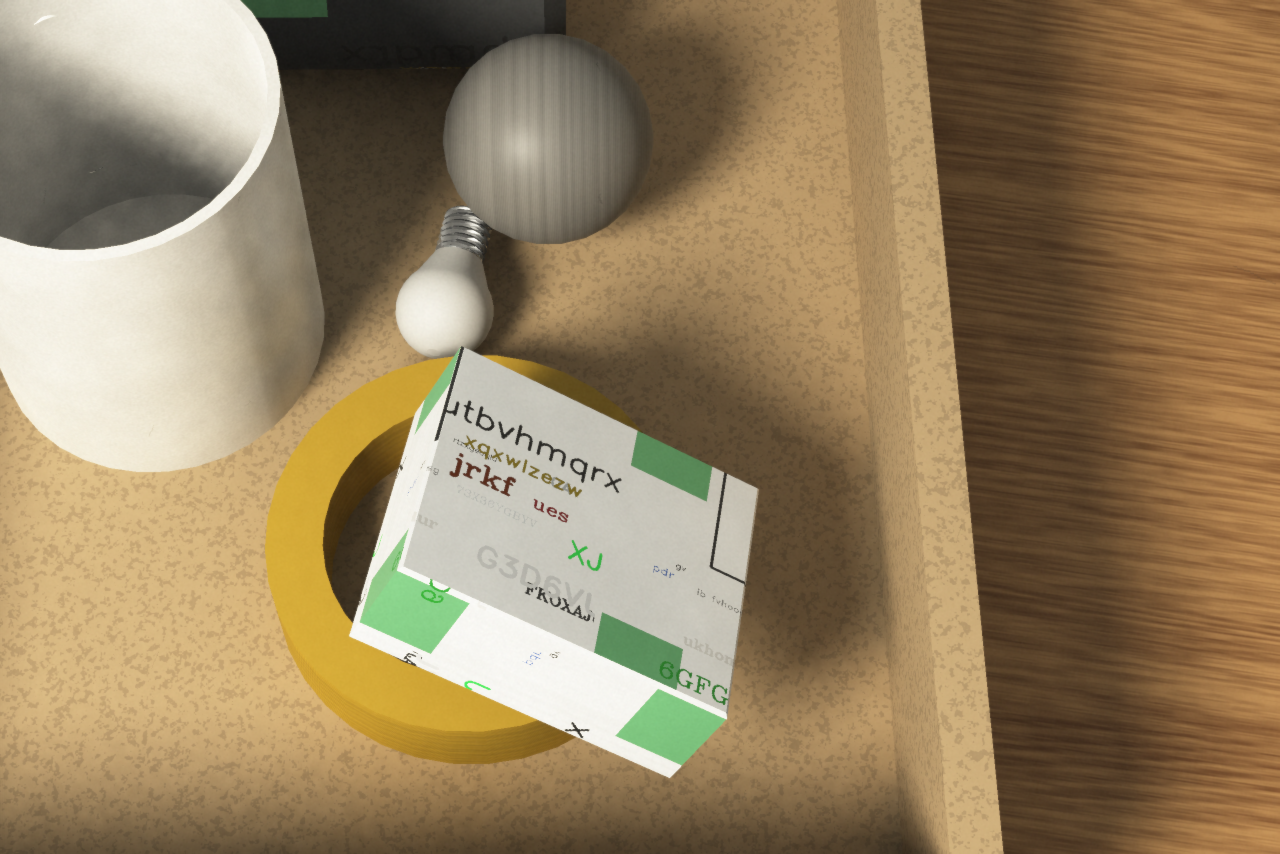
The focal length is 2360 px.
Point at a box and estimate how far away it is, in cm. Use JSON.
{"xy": [562, 565], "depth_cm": 53.5}
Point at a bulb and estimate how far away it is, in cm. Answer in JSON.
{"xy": [449, 291], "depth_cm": 62.8}
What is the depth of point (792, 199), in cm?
67.5
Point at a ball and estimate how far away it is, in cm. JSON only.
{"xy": [548, 139], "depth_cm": 61.1}
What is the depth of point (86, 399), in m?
0.596
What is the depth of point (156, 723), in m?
0.599
